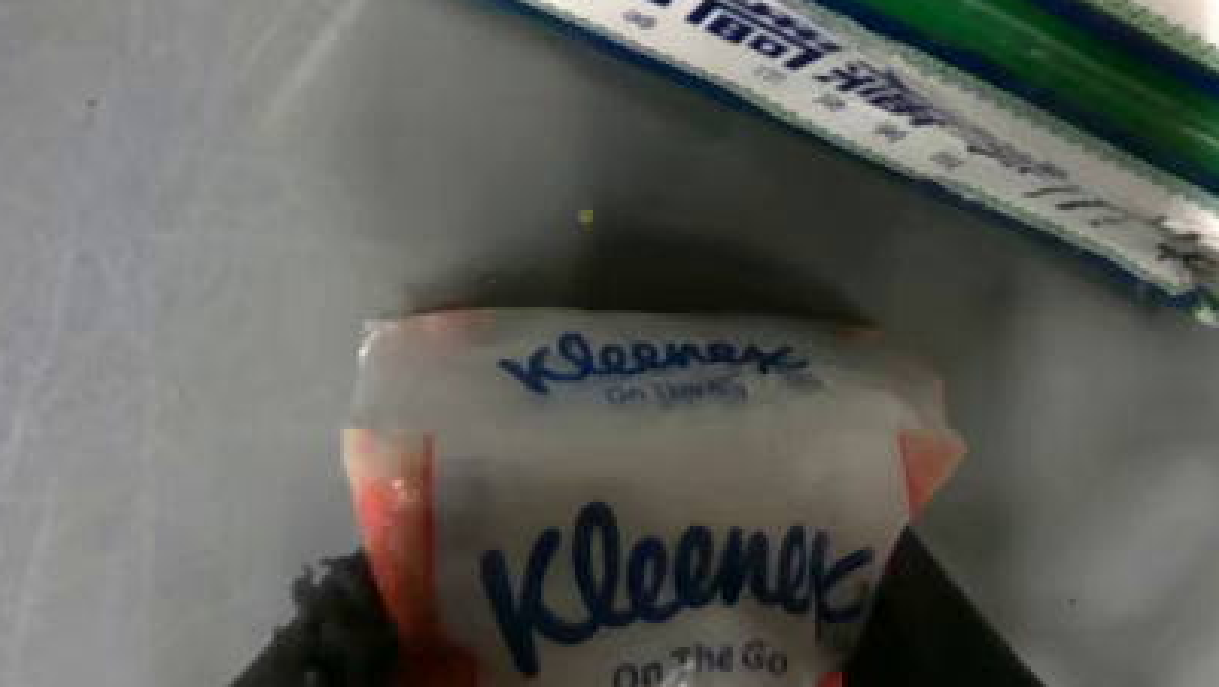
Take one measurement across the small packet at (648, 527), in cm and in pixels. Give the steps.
Physical size ~ 3.8 cm
Endpoints: (363, 527), (901, 527)
Apparent size = 901 - 363 = 538 px
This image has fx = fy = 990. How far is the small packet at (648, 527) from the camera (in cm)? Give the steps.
Distance = focal length * physical size / apparent size = 990 * 3.8 / 538 = 7.0 cm
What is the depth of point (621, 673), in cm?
6.8
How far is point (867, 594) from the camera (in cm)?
7.1
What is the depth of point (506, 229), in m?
0.091
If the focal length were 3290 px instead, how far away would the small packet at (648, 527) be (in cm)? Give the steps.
Distance = focal length * physical size / apparent size = 3290 * 3.8 / 538 = 23.2 cm
